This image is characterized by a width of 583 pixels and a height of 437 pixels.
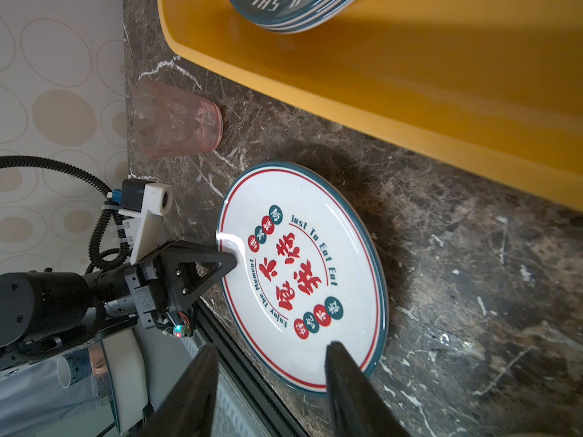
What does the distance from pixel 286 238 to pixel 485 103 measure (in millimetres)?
165

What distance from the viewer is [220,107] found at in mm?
285

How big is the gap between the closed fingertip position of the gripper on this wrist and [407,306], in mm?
123

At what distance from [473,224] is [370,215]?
6.0 centimetres

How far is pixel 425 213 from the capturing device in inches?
6.44

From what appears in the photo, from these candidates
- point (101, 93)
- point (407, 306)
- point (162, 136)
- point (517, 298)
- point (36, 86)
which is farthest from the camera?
point (101, 93)

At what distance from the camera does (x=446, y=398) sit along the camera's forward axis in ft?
0.561

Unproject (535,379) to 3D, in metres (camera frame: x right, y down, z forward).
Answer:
(0.129, 0.080, 0.142)

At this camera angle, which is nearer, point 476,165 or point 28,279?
point 476,165

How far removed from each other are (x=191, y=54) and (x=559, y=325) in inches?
10.78

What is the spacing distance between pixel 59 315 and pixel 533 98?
364mm

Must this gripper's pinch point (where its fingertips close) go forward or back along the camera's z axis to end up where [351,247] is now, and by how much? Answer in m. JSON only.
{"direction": "forward", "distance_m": 0.088}

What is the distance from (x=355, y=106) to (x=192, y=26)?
197 mm

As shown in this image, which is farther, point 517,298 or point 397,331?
point 397,331

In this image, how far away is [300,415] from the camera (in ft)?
0.885

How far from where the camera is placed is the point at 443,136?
3.47 inches

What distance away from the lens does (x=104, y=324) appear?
0.865 ft

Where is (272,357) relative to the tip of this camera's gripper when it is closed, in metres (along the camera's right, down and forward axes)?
(-0.013, 0.086, 0.162)

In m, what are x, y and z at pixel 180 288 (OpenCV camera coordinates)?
(-0.127, 0.075, 0.270)

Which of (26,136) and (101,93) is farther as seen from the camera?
(101,93)

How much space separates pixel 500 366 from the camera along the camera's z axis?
150 mm

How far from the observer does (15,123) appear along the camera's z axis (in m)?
0.423

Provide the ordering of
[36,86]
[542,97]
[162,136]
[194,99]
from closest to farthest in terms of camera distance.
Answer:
[542,97] → [162,136] → [194,99] → [36,86]

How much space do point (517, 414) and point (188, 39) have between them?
0.334 metres

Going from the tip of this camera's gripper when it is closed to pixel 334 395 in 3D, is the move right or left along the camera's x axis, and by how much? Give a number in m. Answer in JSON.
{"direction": "right", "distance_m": 0.023}

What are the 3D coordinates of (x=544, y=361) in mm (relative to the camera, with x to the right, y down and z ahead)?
(130, 70, 138)

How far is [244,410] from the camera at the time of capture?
0.337m
